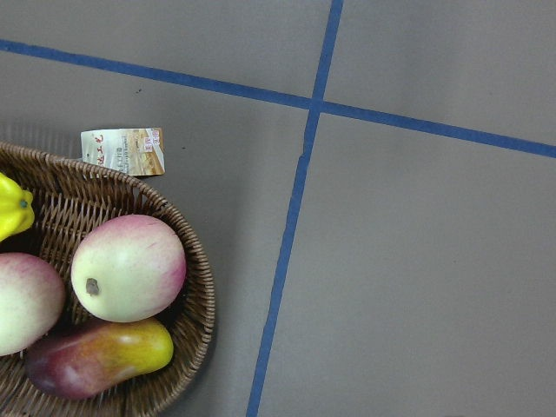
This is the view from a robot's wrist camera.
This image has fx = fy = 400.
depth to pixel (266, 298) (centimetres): 37.3
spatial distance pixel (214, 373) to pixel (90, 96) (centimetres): 28.1
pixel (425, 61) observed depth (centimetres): 35.3
